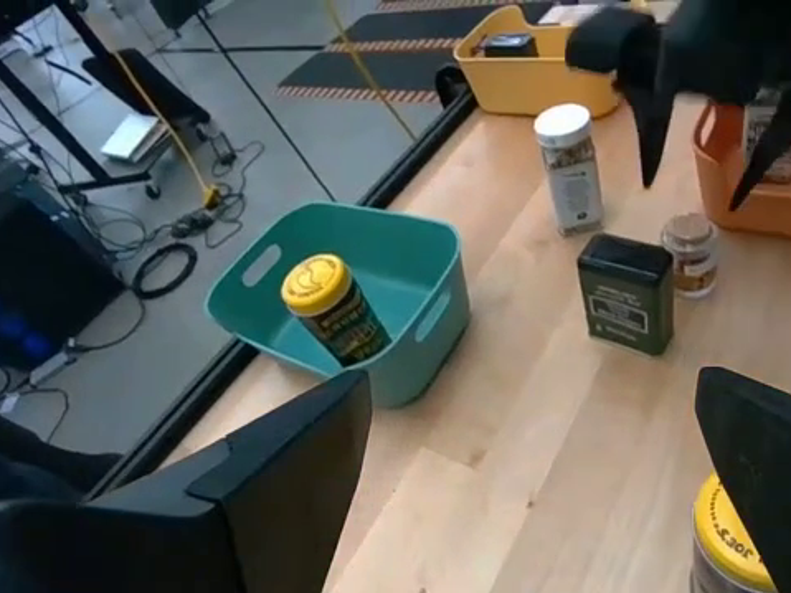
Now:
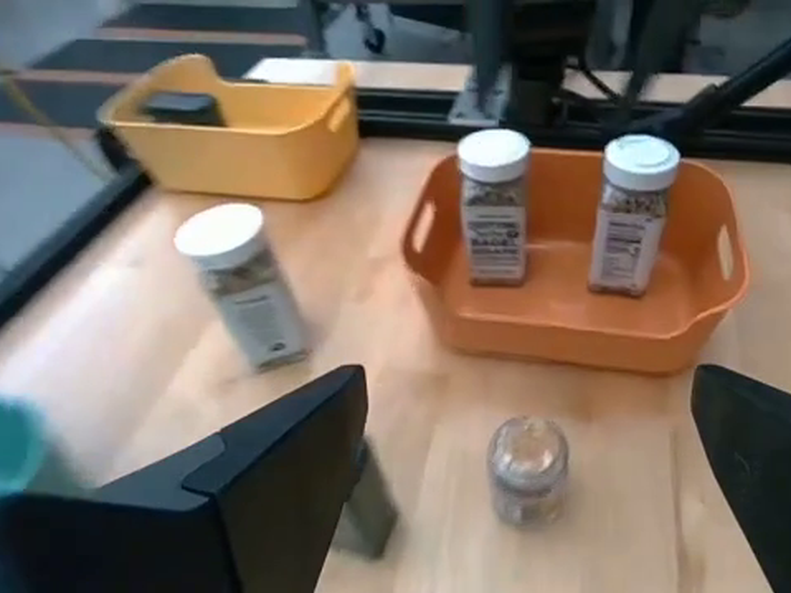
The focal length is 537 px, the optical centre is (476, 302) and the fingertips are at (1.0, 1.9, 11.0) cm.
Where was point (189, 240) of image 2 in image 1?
[543, 124]
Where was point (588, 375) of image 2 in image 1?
out of view
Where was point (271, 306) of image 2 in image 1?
[585, 181]
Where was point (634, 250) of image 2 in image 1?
out of view
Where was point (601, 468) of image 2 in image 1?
out of view
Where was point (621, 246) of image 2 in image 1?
out of view
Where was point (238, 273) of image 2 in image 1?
[569, 152]
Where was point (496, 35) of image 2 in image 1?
out of view
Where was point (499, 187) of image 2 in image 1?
[783, 89]
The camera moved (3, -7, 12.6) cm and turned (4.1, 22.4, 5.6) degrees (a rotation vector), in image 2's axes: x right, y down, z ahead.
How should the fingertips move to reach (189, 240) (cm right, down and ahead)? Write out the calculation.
Match in image 1: (543, 124)
Lens distortion: small
Corrected for the turn = (543, 124) rotated by (-4.1, -22.4, -5.6) degrees = (314, 166)
Parallax in x = 314 - 189 = 125 px
Pixels from centre = 314 - 476 = -162 px
Depth = (focal length · move right - pixels from centre · move ahead) / parallax = (537 · 3 - (-162) · 12.6) / 125 = (1611 - (-2041.2)) / 125 = 3652.2 / 125 = 29.2 cm
Right of the camera ≈ -15.8 cm
Down from the camera ≈ -3.4 cm
Offset = (right, down, depth) - fingertips = (-15.8, -3.4, 29.2) - (1.0, 1.9, 11.0) = (-16.8, -5.3, 18.2) cm
If I closed now, would that point be between the fingertips? no
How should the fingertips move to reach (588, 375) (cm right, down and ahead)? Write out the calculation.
Match in image 1: out of view, so can't triangulate
Estimated depth ≈ 34.8 cm
Right of the camera = (x - centre x) · depth / focal length = (588 - 476) · 34.8 / 537 = 7.3 cm
Down from the camera = (y - centre y) · depth / focal length = (375 - 302) · 34.8 / 537 = 4.7 cm
Offset = (right, down, depth) - fingertips = (7.3, 4.7, 34.8) - (1.0, 1.9, 11.0) = (6.3, 2.8, 23.8) cm
If I closed now, would that point be between the fingertips? no
